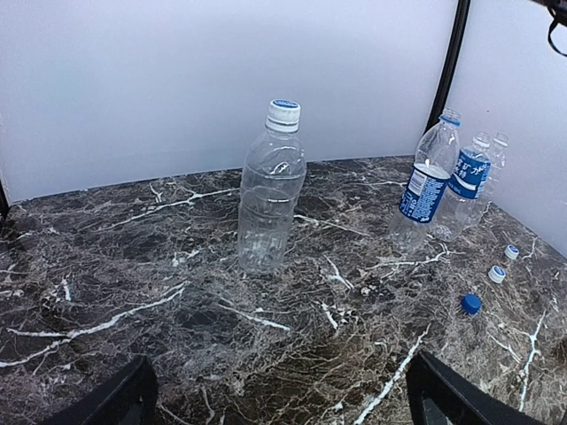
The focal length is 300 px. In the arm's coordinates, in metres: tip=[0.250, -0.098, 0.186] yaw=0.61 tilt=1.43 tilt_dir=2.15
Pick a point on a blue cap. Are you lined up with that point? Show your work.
Blue cap: at (471, 303)
Where the gripper would land if lowered vertically: below the image
Gap right in the image ≈ 0.305 m
Gap up in the image ≈ 0.186 m
Image right, in the arm's axes = (cos(yaw), sin(yaw)) = (cos(0.61), sin(0.61)) = (0.820, 0.573)
Image up, in the arm's axes = (-sin(yaw), cos(yaw)) = (-0.573, 0.820)
Move = gap right × image right + gap up × image up = 0.305 × (0.820, 0.573) + 0.186 × (-0.573, 0.820) = (0.144, 0.327) m
Target = tip + move = (0.250, -0.098) + (0.144, 0.327) = (0.394, 0.229) m
Distance to move = √(0.144² + 0.327²) = 0.357 m
Lined up (within 0.02 m)? 0.357 ≥ 0.02, so no
